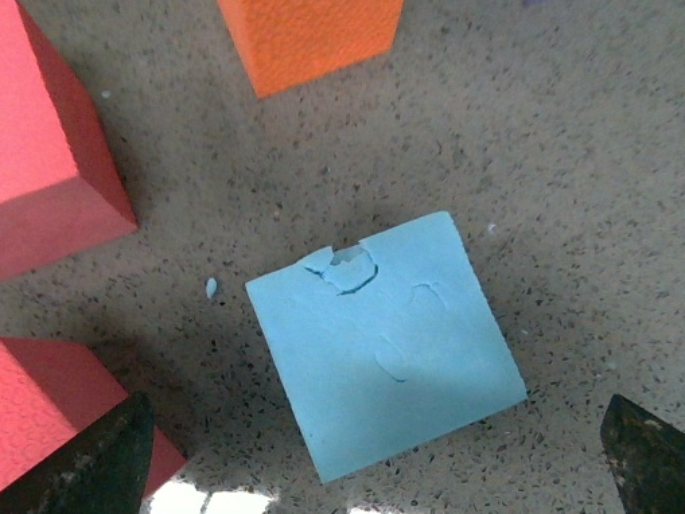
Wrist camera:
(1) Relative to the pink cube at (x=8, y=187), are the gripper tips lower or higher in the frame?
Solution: lower
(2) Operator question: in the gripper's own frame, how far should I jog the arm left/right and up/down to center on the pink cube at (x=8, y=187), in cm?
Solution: left: 9.2 centimetres, then up: 2.8 centimetres
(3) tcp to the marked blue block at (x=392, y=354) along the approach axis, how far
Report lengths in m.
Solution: 0.042 metres
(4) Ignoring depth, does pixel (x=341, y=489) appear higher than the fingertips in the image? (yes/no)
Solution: no
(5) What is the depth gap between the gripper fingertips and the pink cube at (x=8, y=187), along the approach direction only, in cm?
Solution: 6.3 centimetres
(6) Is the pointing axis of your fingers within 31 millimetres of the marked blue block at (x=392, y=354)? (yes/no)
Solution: yes
